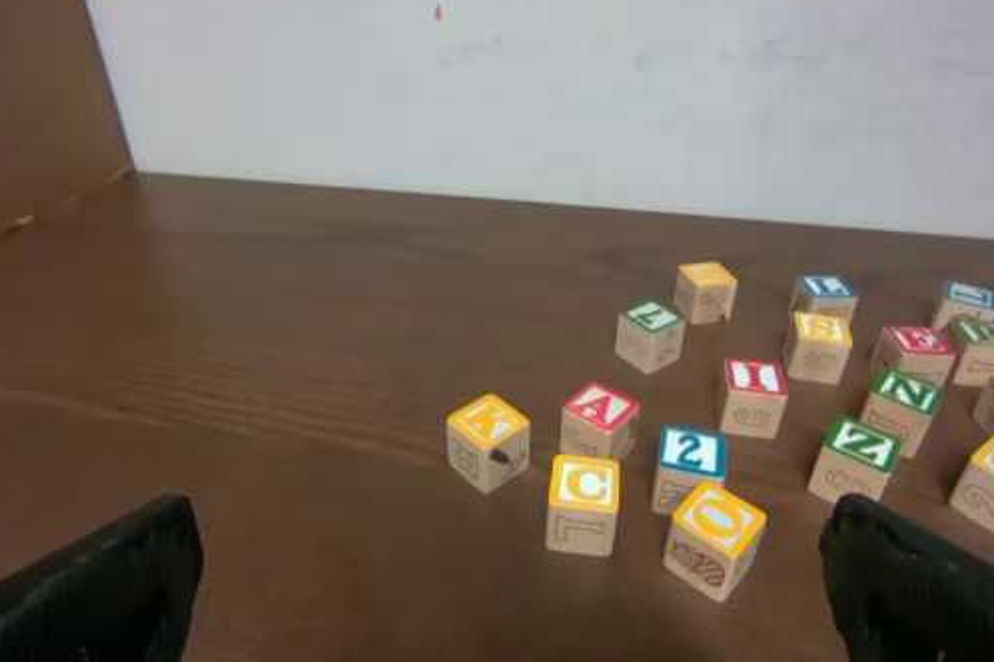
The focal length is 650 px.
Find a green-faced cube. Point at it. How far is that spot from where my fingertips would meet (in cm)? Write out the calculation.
Where the fingertips would meet: pixel (499, 533), depth ≈ 9.5 cm
Green-faced cube: pixel (649, 324), depth ≈ 38.9 cm
Forward = object depth − fingertip depth = 38.9 − 9.5 = 29.4 cm
Right of the fingertips ≈ 8.7 cm
Down from the fingertips ≈ -2.2 cm
Distance = √(forward² + right² + down²) = √(29.4² + 8.7² + (-2.2)²) = 30.7 cm
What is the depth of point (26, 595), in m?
0.065
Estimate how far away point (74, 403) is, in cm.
37.1
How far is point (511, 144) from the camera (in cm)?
60.7
